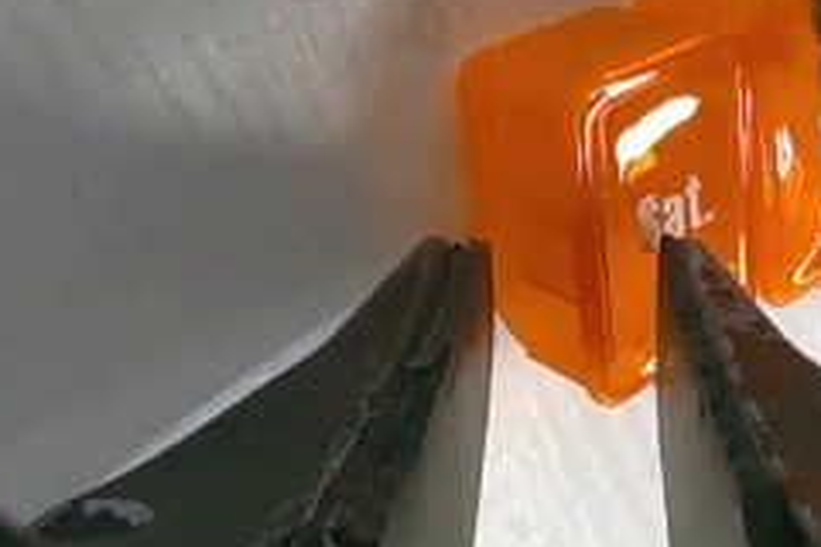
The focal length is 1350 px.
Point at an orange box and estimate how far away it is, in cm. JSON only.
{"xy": [600, 121], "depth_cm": 13.9}
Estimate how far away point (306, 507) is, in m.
0.075
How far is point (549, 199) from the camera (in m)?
0.143
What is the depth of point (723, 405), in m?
0.095
